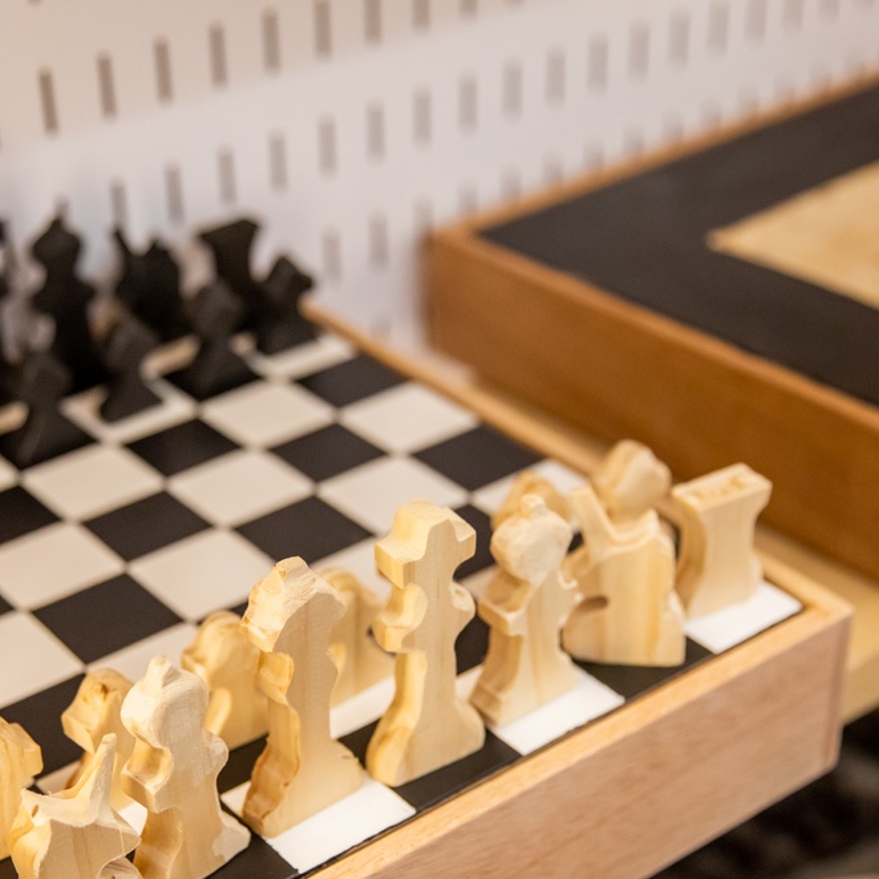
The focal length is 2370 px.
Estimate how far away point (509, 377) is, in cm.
92.1
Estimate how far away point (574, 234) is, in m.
0.916
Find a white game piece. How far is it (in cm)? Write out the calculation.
Location: (295, 701)
Endpoints: (295, 558), (298, 822)
Size in the image = sqrt((298 - 295)^2 + (822 - 558)^2) = 264 px
Real size ≈ 6.8 cm
Depth = focal length * real size / size in the image = 2370 * 6.8 / 264 = 61.0 cm
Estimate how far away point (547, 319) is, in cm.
88.2
